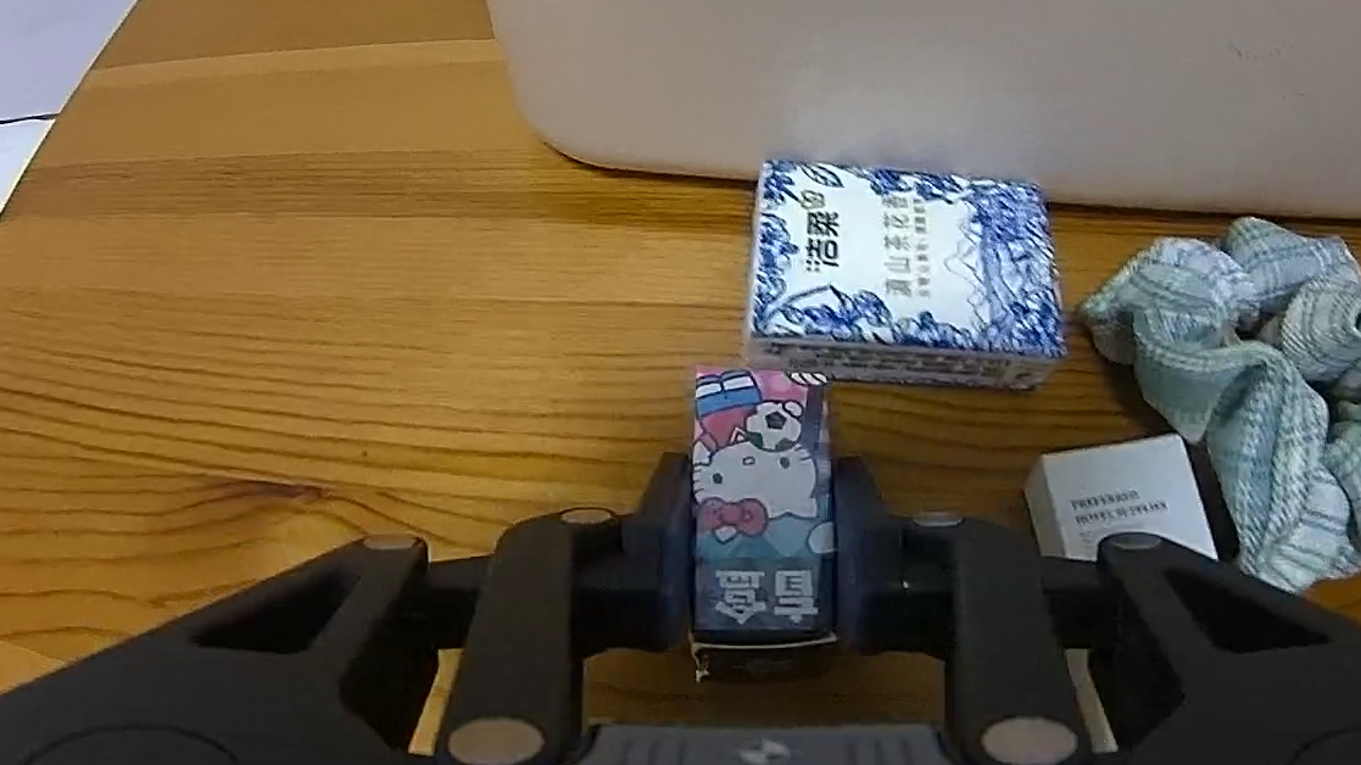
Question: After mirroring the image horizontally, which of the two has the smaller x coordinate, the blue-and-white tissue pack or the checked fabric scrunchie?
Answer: the checked fabric scrunchie

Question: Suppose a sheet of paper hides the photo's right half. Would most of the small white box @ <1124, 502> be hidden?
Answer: yes

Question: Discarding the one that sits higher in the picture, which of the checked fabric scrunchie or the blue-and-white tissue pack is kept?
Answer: the checked fabric scrunchie

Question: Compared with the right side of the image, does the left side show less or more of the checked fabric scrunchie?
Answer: less

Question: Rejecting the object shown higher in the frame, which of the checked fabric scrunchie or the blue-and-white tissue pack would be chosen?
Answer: the checked fabric scrunchie

